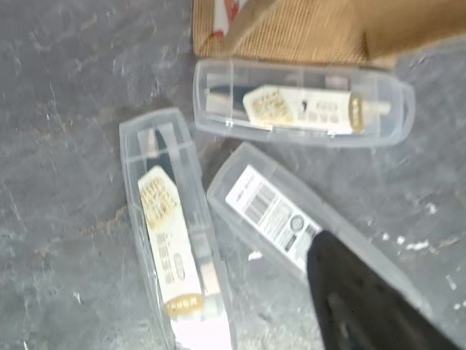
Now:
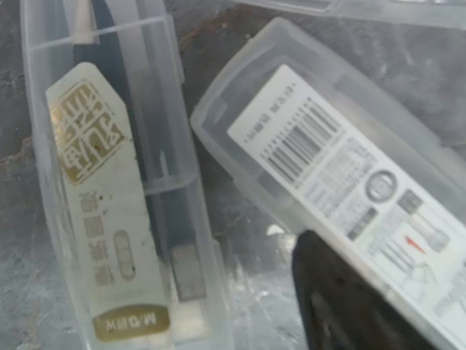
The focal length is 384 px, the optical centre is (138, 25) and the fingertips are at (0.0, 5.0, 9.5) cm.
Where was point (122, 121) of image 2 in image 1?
[175, 196]
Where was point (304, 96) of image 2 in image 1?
[258, 180]
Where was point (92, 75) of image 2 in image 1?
[160, 173]
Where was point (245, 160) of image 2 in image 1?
[234, 213]
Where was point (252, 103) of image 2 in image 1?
[236, 184]
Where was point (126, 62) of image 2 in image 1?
[173, 166]
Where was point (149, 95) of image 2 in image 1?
[185, 182]
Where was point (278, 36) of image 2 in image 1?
[245, 151]
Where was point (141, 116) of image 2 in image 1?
[183, 193]
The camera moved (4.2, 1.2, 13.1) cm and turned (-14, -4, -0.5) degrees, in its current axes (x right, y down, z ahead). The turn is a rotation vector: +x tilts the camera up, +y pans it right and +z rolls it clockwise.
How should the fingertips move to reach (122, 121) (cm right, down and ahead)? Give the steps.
In image 1: (175, 196)
Lens distortion: small
Without the rotation = (175, 196) rotated by (14, 4, 0.5) degrees = (198, 94)
Parallax in x = 198 - 122 = 76 px
Pixels from centre = 198 - 138 = 60 px
Depth = (focal length · move right - pixels from centre · move ahead) / parallax = (384 · 4.2 - 60 · 13.1) / 76 = (1612.8 - 786) / 76 = 826.8 / 76 = 10.9 cm
Right of the camera ≈ -0.5 cm
Down from the camera ≈ 2.5 cm
Offset = (right, down, depth) - fingertips = (-0.5, 2.5, 10.9) - (0.0, 5.0, 9.5) = (-0.5, -2.5, 1.4) cm
Between the fingers? no
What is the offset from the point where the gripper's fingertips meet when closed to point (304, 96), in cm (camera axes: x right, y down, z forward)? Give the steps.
In image 1: (258, 180)
Lens distortion: small, but non-square pixels can throw off triangulation
Depth ≈ 10.4 cm
Right of the camera = (x - centre x) · depth / focal length = (304 - 138) · 10.4 / 384 = 4.5 cm
Down from the camera = (y - centre y) · depth / focal length = (96 - 25) · 10.4 / 384 = 1.9 cm
Offset = (right, down, depth) - fingertips = (4.5, 1.9, 10.4) - (0.0, 5.0, 9.5) = (4.5, -3.1, 0.9) cm
Between the fingers? no
